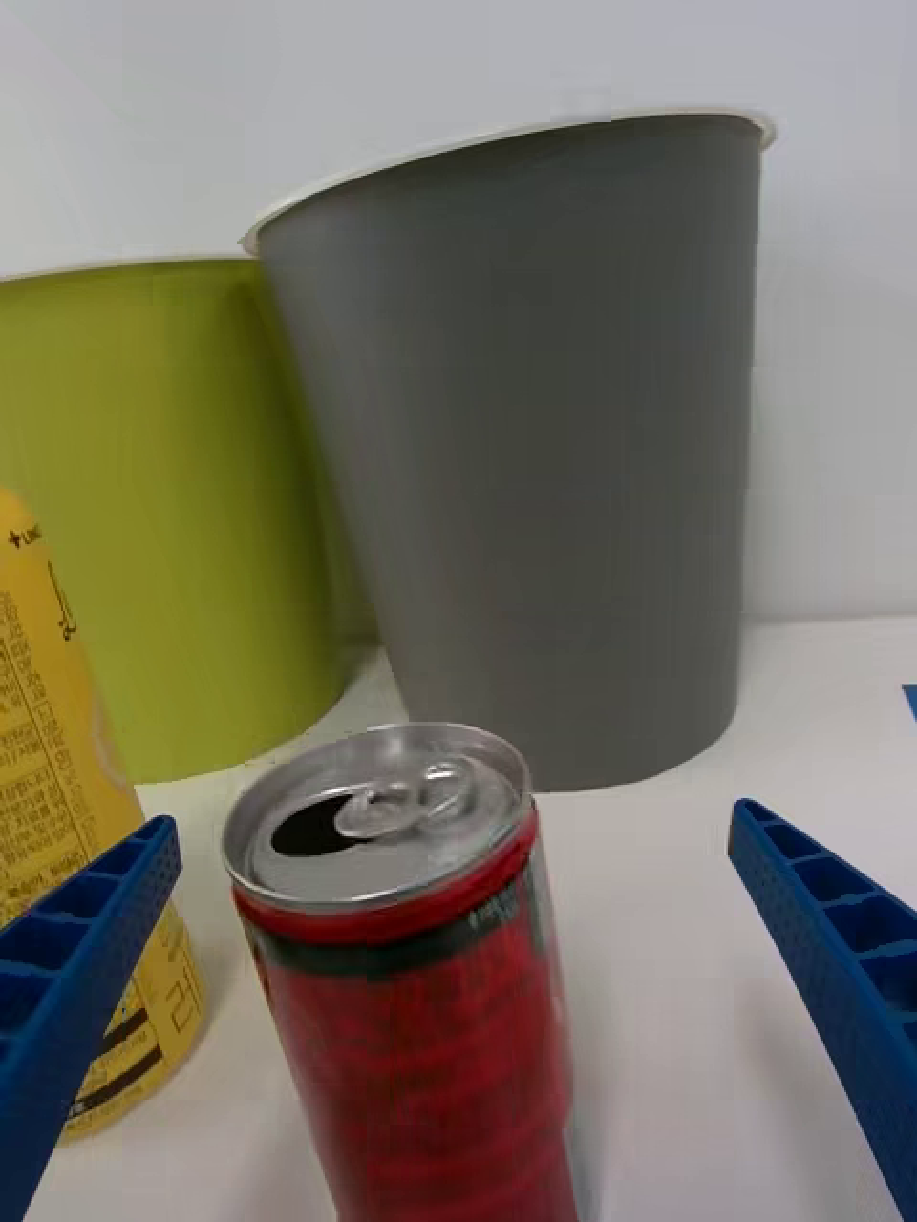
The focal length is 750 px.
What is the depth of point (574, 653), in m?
0.277
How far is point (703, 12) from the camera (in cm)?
33.8
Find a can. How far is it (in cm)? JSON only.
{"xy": [405, 965], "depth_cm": 10.7}
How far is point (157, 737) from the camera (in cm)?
35.5
